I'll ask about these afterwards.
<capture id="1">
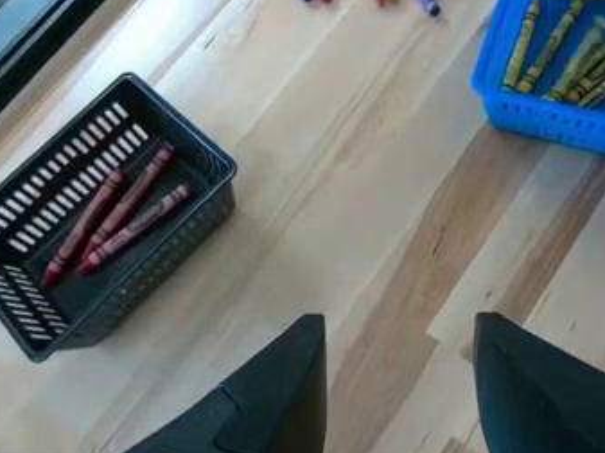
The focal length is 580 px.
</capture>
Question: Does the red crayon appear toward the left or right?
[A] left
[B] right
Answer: A

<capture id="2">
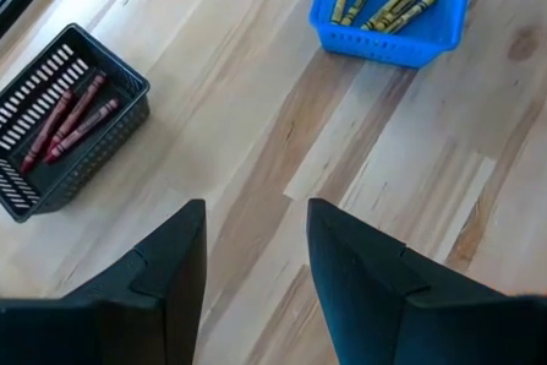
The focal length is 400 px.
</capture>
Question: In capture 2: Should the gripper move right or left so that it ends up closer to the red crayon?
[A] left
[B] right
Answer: A

